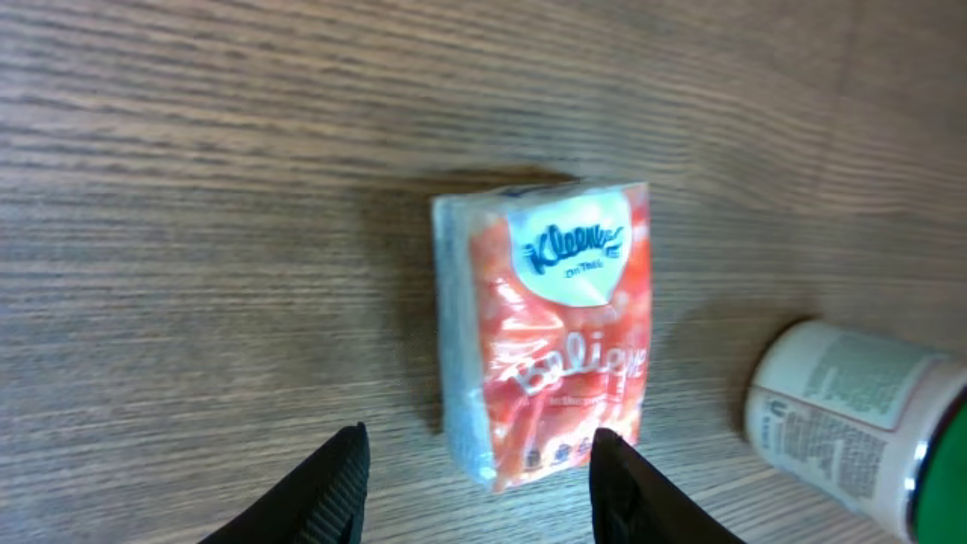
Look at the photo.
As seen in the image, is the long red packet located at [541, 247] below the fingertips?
no
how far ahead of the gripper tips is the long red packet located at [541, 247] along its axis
3.1 cm
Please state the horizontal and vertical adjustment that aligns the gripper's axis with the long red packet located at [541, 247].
right by 1.4 cm and up by 3.0 cm
